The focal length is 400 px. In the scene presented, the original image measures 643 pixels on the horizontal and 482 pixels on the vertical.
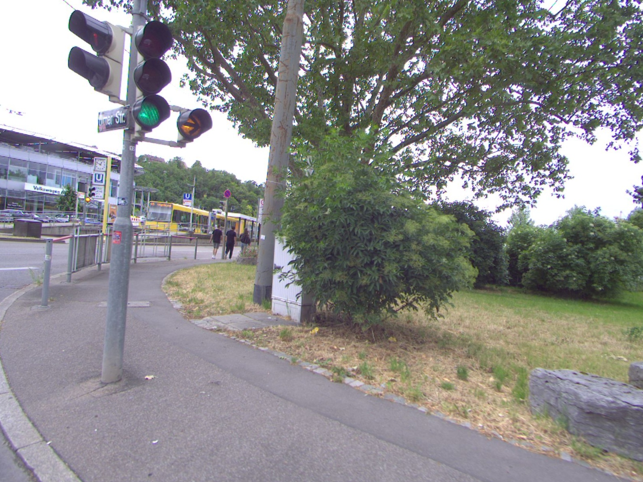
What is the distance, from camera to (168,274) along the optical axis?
11112 mm

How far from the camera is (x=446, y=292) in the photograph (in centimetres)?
531

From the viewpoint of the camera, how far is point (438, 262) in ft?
16.1

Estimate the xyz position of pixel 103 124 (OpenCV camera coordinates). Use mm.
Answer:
(-1960, -1009, 3703)

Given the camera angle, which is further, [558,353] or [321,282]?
[558,353]

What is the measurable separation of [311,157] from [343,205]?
83 centimetres

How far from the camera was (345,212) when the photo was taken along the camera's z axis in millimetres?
5065

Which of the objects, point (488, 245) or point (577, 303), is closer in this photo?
point (577, 303)

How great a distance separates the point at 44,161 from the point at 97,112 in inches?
2886

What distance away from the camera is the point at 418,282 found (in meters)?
5.21

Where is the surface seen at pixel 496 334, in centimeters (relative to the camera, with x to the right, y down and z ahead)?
(329, 168, 730)

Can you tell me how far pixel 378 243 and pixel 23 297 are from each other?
6108 millimetres

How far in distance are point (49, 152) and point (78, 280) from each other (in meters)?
69.9

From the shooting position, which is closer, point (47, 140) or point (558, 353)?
point (558, 353)

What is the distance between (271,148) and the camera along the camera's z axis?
7.23m

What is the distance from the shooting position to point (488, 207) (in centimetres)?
1979

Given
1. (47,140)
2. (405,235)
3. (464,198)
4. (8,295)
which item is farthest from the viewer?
(47,140)

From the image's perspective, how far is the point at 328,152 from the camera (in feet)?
16.9

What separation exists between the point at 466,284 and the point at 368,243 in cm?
133

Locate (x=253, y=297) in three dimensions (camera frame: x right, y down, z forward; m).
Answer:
(-1.29, 1.04, 7.66)

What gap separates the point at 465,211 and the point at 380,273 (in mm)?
17273

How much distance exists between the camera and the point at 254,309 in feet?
22.8

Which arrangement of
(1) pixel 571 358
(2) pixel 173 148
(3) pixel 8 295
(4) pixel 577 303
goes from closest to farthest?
1. (2) pixel 173 148
2. (1) pixel 571 358
3. (3) pixel 8 295
4. (4) pixel 577 303
